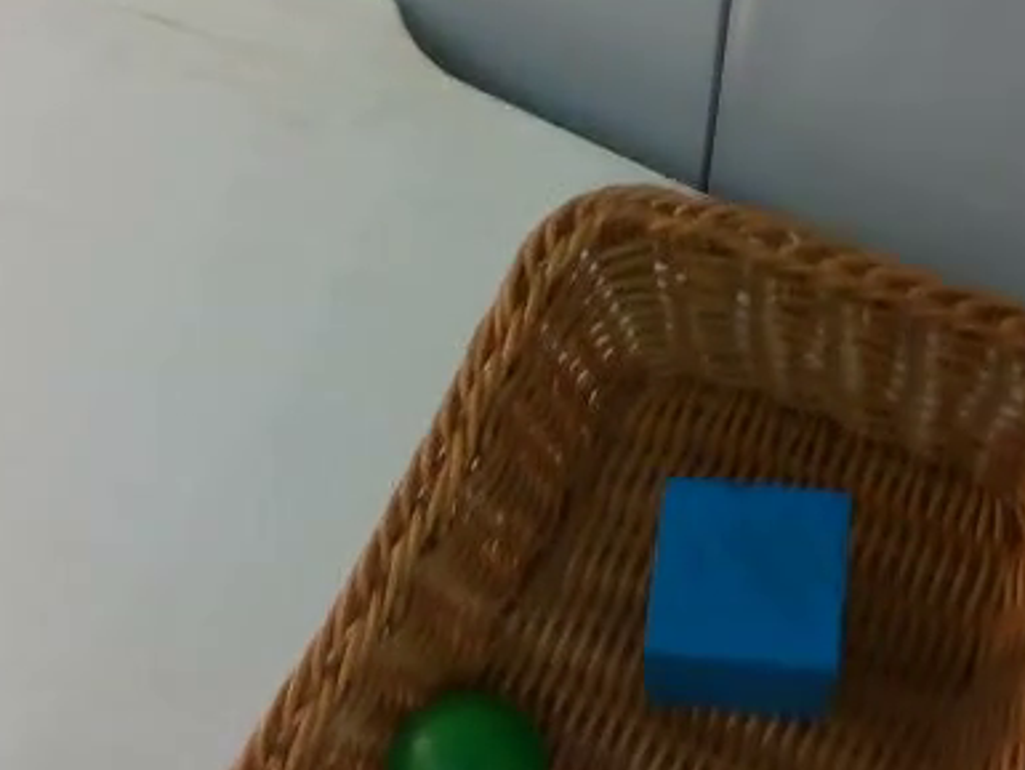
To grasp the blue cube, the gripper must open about 0.049 meters.
